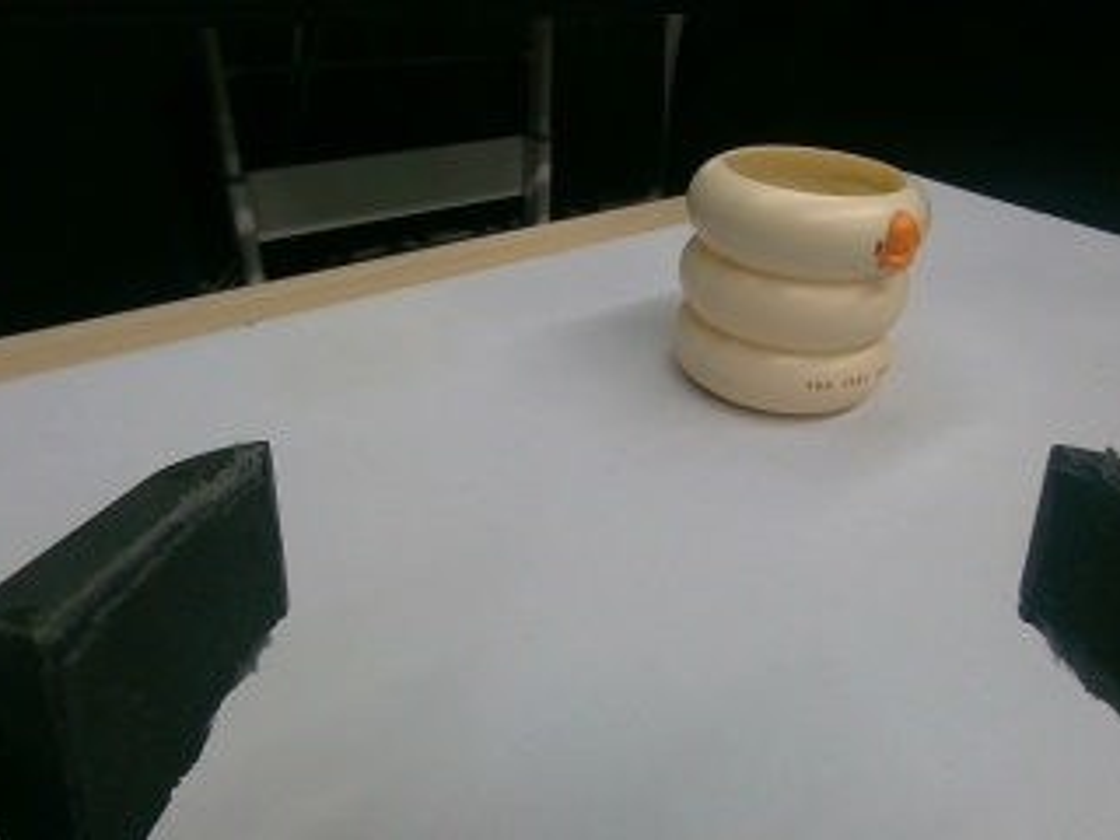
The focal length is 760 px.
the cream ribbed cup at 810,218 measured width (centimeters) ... 10
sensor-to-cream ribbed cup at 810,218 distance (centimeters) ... 29
